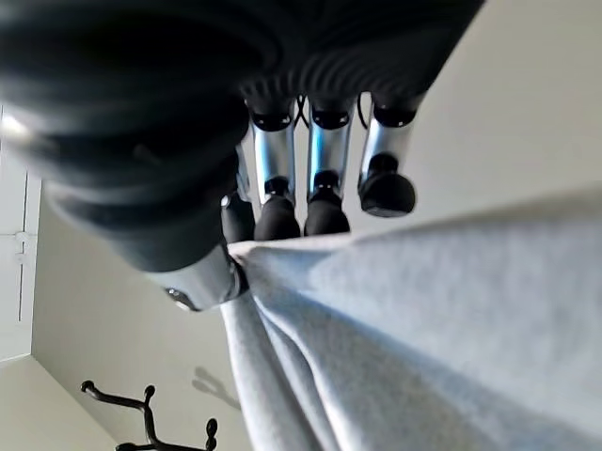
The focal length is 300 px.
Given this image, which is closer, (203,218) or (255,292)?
(203,218)

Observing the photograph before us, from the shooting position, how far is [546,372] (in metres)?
0.076

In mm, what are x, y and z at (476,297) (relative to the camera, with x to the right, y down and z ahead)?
(53, 16, 83)

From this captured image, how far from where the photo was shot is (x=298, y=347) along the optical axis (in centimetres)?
9.3

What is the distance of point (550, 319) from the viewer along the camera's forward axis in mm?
76

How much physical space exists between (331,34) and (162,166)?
4.1 cm

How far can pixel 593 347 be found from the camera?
0.072 metres

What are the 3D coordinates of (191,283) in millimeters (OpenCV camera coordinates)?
(-29, 13, 89)

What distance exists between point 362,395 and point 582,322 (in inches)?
2.30

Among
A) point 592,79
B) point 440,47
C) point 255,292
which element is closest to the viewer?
point 440,47

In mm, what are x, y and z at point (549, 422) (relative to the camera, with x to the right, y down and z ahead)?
(69, 48, 77)

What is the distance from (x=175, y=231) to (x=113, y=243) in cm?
1.5

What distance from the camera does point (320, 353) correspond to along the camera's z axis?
3.53 inches

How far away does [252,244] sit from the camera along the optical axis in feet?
0.350

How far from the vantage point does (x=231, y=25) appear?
47 mm

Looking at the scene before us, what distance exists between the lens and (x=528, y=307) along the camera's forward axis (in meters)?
0.078

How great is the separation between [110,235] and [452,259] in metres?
0.089

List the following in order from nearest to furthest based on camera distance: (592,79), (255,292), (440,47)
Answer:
(440,47) < (255,292) < (592,79)

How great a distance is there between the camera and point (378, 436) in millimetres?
82

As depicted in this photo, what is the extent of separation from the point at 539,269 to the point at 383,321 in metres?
0.043

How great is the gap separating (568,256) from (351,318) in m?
0.059

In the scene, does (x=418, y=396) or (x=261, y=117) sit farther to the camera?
(x=261, y=117)

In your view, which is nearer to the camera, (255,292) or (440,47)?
(440,47)
